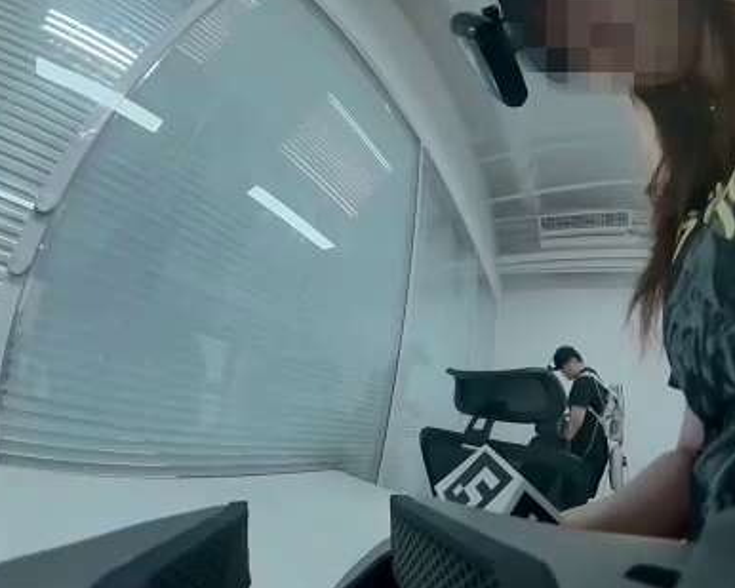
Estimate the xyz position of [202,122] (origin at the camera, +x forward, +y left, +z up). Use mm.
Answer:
(522, 327, 381)

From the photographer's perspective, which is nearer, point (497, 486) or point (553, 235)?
point (497, 486)

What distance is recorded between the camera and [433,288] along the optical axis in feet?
4.919

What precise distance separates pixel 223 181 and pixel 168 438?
0.530m

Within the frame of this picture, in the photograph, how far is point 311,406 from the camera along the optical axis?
0.711m

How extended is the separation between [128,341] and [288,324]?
36.6 centimetres

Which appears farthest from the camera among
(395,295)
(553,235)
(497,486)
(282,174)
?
(553,235)

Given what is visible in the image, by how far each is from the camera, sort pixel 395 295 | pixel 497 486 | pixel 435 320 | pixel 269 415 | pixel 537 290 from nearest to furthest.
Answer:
pixel 497 486 < pixel 269 415 < pixel 395 295 < pixel 435 320 < pixel 537 290

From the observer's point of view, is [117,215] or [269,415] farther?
[269,415]

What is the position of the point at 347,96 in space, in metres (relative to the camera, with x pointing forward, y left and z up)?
(1.014, 0.050, 0.745)

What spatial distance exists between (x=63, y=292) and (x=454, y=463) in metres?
1.003

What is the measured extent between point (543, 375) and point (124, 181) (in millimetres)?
972

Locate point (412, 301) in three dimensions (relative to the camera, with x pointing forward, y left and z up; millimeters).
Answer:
(1267, -194, -31)

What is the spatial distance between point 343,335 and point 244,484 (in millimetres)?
506

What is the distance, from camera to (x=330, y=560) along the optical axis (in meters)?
0.260

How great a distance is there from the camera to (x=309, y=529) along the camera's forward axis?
33.0 centimetres

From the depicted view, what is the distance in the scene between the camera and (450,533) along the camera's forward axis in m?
0.059

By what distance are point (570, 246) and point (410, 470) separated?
2.843 meters

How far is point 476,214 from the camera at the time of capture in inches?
99.61

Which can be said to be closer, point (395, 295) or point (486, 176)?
point (395, 295)

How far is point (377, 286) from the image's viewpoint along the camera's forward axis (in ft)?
3.427

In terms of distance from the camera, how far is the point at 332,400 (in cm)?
78.5

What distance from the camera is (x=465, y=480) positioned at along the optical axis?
20.2cm
